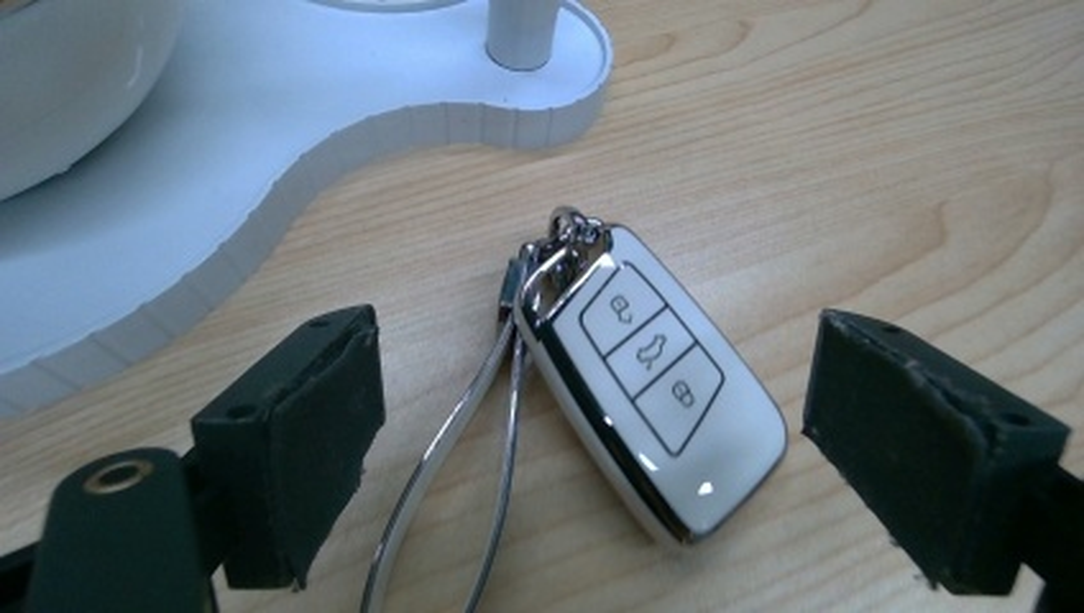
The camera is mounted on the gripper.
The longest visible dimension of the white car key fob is 66 millimetres.
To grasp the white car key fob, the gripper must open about 38 millimetres.
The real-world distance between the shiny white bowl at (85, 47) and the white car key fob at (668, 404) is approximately 124 millimetres.
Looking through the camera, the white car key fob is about 114 millimetres away.
